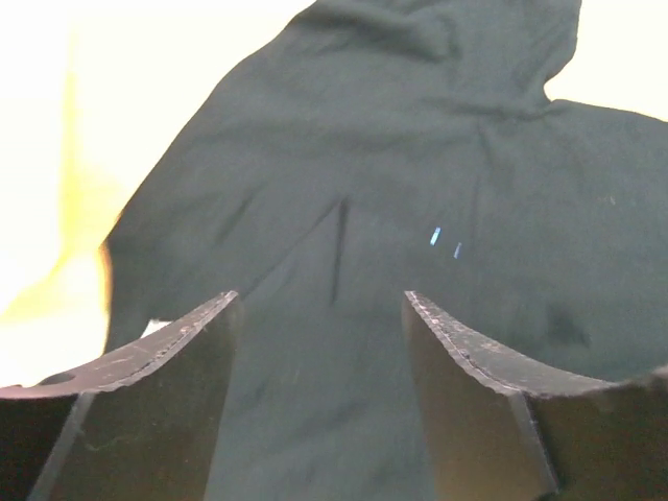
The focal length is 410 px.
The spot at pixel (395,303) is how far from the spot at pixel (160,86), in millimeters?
230 mm
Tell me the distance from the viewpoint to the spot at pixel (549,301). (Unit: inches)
12.0 in
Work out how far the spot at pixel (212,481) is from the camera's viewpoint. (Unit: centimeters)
26.5 cm
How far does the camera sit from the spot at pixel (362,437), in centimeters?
28.1 cm
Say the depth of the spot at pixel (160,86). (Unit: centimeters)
29.1 cm
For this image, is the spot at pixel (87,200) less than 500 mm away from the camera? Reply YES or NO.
YES
